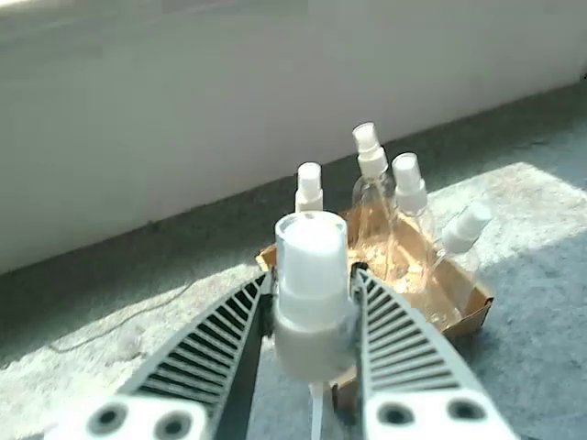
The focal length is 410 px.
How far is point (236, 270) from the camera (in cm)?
44.9
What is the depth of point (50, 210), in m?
0.469
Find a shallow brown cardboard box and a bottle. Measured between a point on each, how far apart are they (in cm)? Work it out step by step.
Shallow brown cardboard box: pixel (447, 272), depth ~ 31.9 cm
Bottle: pixel (308, 194), depth ~ 33.0 cm
Gap across the image ~ 12.2 cm
Depth gap = 33.0 - 31.9 = 1.1 cm
Distance = sqrt(gap across the image**2 + depth gap**2) = sqrt(12.2**2 + 1.1**2) = 12.2 cm
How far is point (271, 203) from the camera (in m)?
0.519
